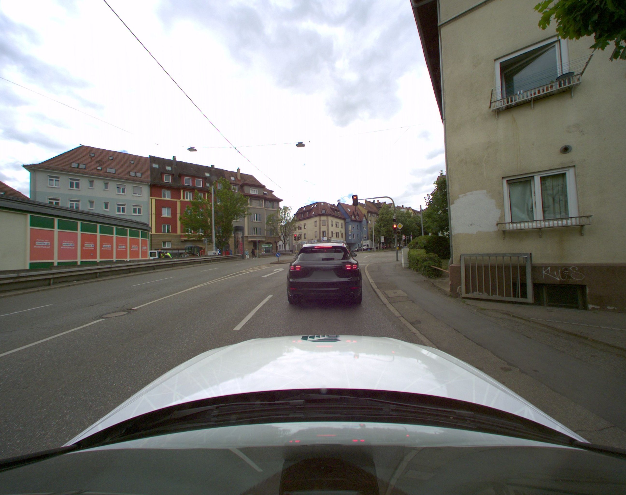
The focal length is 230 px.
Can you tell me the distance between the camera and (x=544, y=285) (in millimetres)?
5404

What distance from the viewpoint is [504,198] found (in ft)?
18.9

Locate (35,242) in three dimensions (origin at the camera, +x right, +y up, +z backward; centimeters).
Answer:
(-1346, 16, -1118)

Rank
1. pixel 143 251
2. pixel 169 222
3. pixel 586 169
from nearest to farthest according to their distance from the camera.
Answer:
pixel 586 169, pixel 143 251, pixel 169 222

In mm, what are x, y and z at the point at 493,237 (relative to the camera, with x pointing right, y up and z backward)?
(4391, 210, -5847)

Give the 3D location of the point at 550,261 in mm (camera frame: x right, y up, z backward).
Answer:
(5239, -344, -5264)

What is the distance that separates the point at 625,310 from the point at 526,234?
6.81ft

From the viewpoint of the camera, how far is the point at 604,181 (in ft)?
15.8

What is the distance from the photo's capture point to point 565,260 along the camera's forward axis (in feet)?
16.8

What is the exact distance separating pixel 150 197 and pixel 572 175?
5289 cm

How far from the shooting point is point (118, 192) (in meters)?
43.3

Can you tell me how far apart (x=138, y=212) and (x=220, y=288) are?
165 ft

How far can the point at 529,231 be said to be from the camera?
17.9ft

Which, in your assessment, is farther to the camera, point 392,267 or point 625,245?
point 392,267

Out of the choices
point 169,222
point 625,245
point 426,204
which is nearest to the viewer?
point 625,245

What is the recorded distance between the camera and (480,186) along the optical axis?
6.02 m

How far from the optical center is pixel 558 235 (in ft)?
17.1

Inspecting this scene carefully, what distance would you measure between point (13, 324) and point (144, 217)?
45.1 meters

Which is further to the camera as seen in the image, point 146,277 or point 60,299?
point 146,277

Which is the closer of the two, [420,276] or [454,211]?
[454,211]

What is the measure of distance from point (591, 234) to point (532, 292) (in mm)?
1613

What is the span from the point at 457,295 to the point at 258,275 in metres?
9.16

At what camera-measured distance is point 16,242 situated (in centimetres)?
1047
